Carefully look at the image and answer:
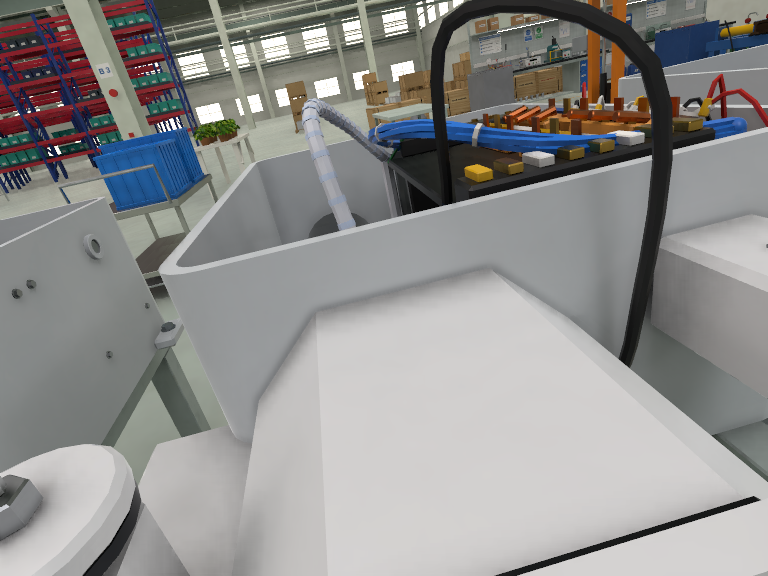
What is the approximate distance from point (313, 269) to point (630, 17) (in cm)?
1047.7

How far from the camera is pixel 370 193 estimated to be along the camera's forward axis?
0.891 metres

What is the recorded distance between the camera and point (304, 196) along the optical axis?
87.1cm

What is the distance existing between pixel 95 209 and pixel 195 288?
2.017 ft

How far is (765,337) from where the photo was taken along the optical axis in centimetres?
25.5

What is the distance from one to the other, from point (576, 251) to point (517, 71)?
888.8 centimetres

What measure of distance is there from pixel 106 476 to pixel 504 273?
263 mm

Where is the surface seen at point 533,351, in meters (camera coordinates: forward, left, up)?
(0.218, -0.075, -0.032)

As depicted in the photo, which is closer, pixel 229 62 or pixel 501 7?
pixel 501 7

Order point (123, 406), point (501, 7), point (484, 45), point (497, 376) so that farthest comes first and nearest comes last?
point (484, 45) > point (123, 406) > point (501, 7) > point (497, 376)

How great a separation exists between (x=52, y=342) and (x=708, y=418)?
2.519 ft

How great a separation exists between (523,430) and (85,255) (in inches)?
29.50

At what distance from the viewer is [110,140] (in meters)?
20.520

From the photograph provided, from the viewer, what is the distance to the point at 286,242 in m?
0.895

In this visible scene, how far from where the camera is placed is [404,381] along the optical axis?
8.53 inches

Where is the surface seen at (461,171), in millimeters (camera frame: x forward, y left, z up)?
(486, -87, 131)

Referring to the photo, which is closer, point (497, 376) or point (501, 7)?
point (497, 376)

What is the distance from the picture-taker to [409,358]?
0.234 meters

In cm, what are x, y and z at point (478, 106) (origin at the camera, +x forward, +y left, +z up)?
(678.2, -148.2, 284.7)

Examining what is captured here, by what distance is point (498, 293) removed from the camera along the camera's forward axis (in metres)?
0.279

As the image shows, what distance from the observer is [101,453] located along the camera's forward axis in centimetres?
18.4

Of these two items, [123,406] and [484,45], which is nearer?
[123,406]

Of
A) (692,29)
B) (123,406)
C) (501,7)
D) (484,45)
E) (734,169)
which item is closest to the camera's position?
(501,7)
